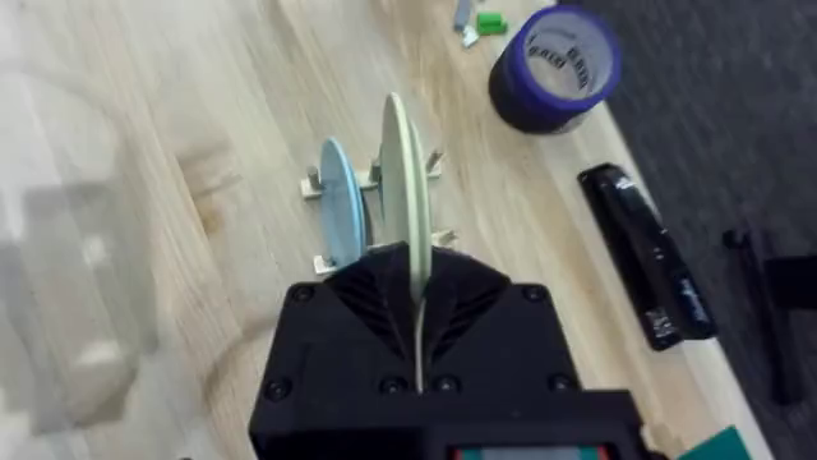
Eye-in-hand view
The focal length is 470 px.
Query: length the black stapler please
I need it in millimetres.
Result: 169 millimetres
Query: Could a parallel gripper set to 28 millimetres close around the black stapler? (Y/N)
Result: N
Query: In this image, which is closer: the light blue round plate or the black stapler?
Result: the light blue round plate
